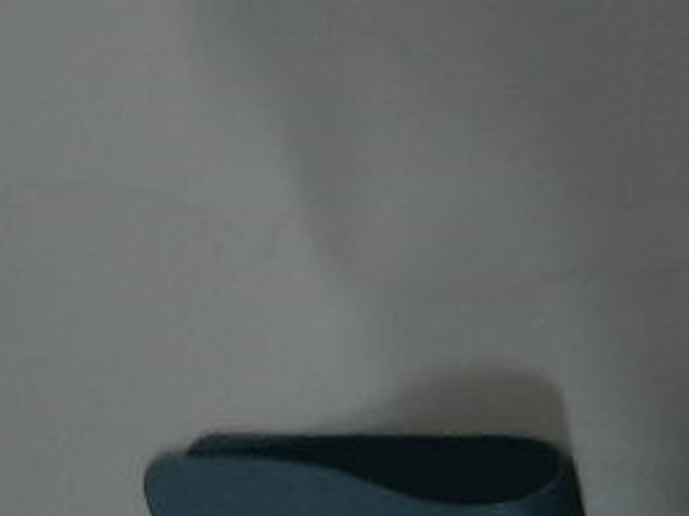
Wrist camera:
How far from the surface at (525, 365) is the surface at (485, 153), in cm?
4.5 cm
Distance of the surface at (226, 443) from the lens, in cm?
27.0 cm
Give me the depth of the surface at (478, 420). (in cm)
24.5 cm
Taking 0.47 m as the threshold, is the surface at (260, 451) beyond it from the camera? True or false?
False
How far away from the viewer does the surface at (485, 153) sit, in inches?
8.6 in
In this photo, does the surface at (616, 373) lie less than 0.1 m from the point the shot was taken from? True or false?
False
